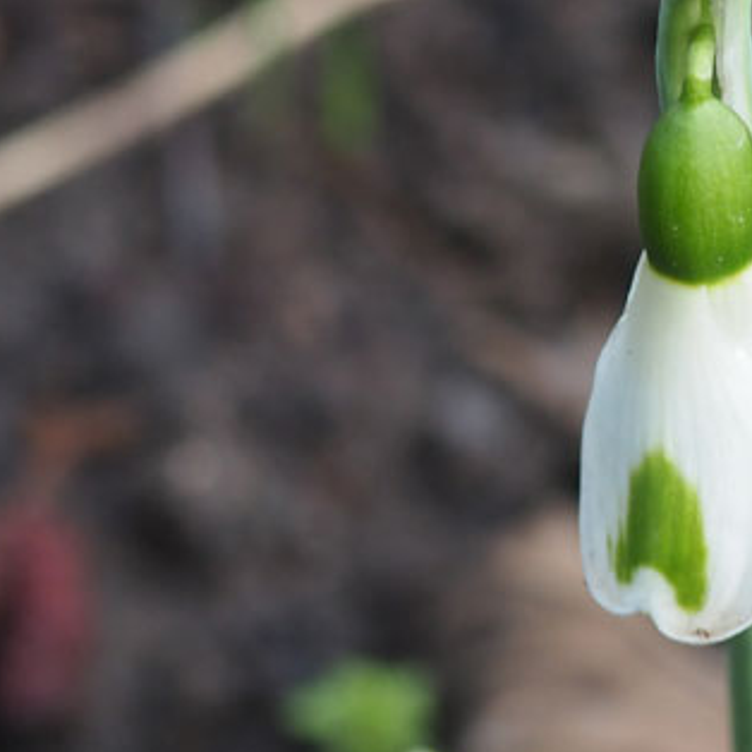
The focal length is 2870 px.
Estimate the distance from the camera to the snowdrop flower located at (714,405).
Measured from the camera, the snowdrop flower located at (714,405) is 0.170 meters away.
From the camera, how far is the white flower petal located at (681,470)?
The camera is separated from the white flower petal located at (681,470) by 0.170 meters.
is point (750,290) further away than 0.4 meters from cam
no
is point (678,607) further away than 0.1 meters from cam
yes
Between the white flower petal located at (681,470) and the snowdrop flower located at (714,405), what's the distance?
From the white flower petal located at (681,470) to the snowdrop flower located at (714,405) it is 0.004 meters.
How far from the camera would you say point (688,482) is?
The estimated depth of point (688,482) from the camera is 0.170 meters.
